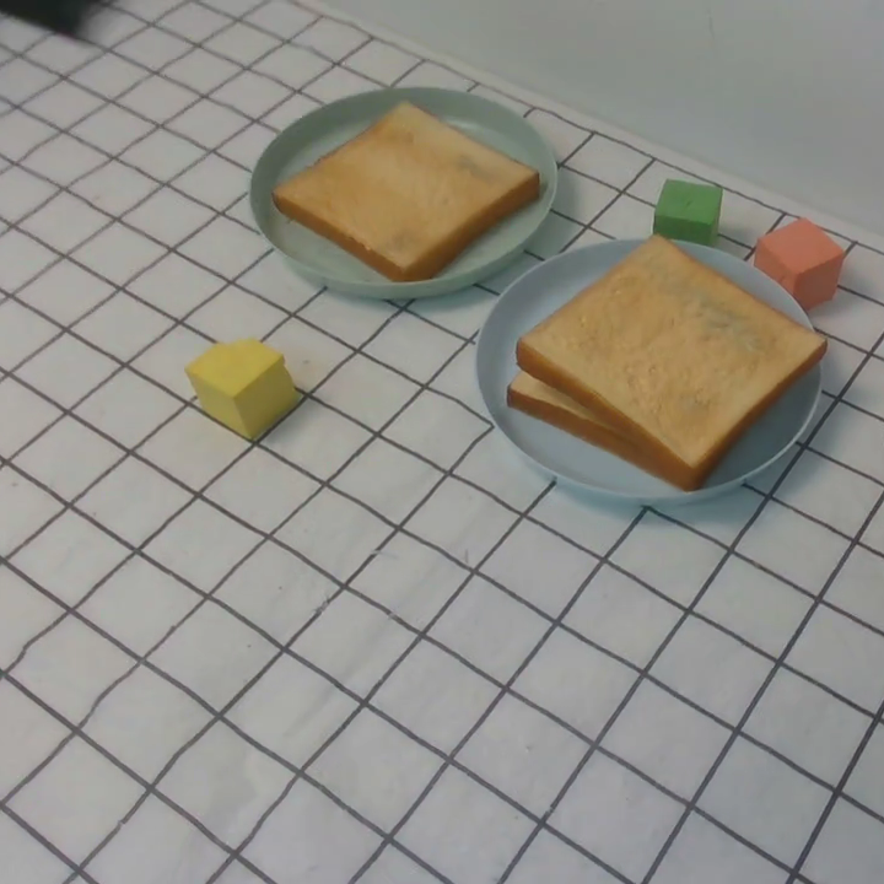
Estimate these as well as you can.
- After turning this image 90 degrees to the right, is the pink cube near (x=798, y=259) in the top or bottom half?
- Bottom
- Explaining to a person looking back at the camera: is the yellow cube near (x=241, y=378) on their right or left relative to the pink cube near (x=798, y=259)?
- Right
